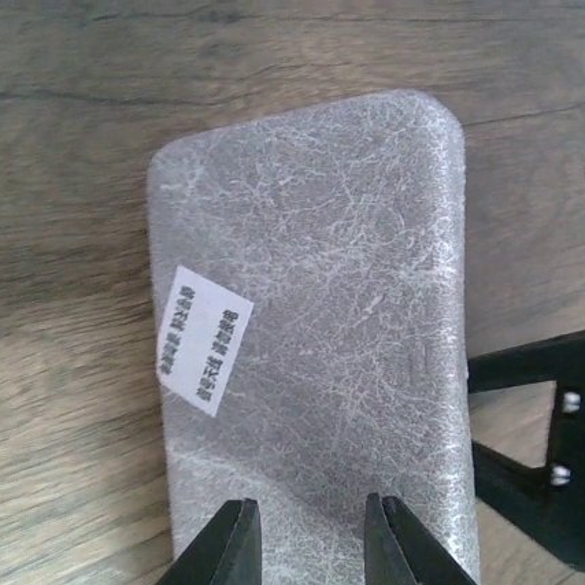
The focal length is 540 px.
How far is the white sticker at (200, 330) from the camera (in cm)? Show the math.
Actual size ≈ 2.6 cm
Opposite edges: (179, 394), (216, 284)
Size in pixels = √((216 - 179)² + (394 - 284)²) = 116 px
Depth = focal length × actual size / size in pixels = 540 × 2.6 / 116 = 12.1 cm
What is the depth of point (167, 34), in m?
0.152
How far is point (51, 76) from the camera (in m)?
0.138
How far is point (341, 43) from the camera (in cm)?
18.1
